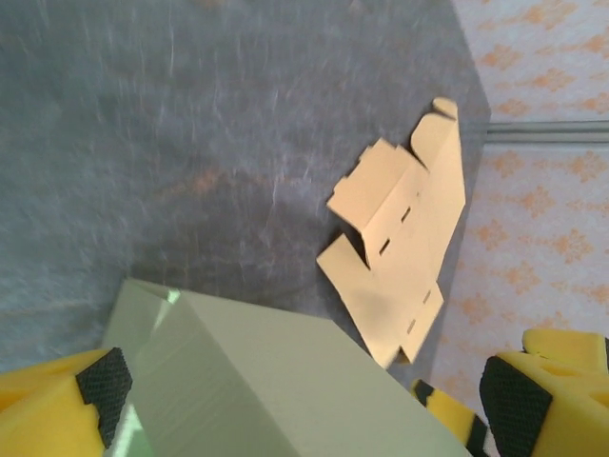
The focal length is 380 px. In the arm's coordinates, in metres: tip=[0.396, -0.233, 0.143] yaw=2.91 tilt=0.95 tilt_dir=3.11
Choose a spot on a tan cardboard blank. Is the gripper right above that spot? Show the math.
Tan cardboard blank: pixel (402, 202)
Spot straight below the gripper: (73, 260)
Offset right in the image ≈ 0.278 m
Offset up in the image ≈ -0.020 m, after correcting for the viewing angle (in raw pixels, the point is above the landing spot)
Image right, in the arm's axes = (cos(yaw), sin(yaw)) = (cos(2.91), sin(2.91)) = (-0.973, 0.230)
Image up, in the arm's axes = (-sin(yaw), cos(yaw)) = (-0.230, -0.973)
Move = offset right × image right + offset up × image up = 0.278 × (-0.973, 0.230) + (-0.020) × (-0.230, -0.973) = (-0.266, 0.083) m
Goal = tip + move = (0.396, -0.233) + (-0.266, 0.083) = (0.130, -0.150) m
Length of the move = √((-0.266)² + 0.083²) = 0.279 m
Lined up (within 0.02 m)? 0.279 ≥ 0.02, so no
